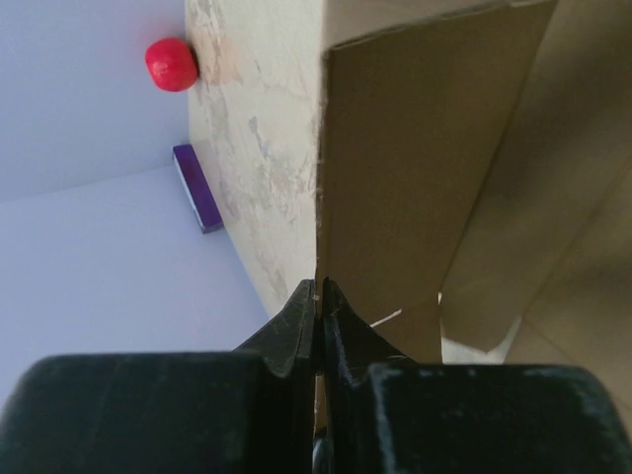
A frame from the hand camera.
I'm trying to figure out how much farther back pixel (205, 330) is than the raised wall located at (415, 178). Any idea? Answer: Roughly 587 mm.
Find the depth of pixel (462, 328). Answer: It's 256 mm away.
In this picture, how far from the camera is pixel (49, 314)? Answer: About 687 mm from the camera.
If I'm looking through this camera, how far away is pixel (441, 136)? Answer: It's 157 mm away.
